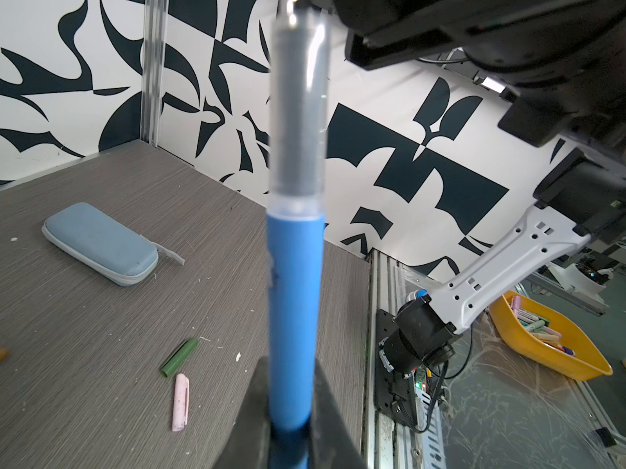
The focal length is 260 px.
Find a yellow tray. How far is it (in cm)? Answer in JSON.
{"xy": [583, 367], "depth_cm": 60.7}
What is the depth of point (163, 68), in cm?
68.9
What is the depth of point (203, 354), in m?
0.382
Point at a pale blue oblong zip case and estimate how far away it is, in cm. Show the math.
Position in the image: (98, 240)
Edges: (53, 215), (151, 271)
Size in the image = √((151 − 53)² + (271 − 215)²) = 113 px
Actual size ≈ 17.7 cm
Distance = focal length × actual size ÷ size in the image = 260 × 17.7 ÷ 113 = 40.7 cm
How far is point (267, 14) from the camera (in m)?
0.567
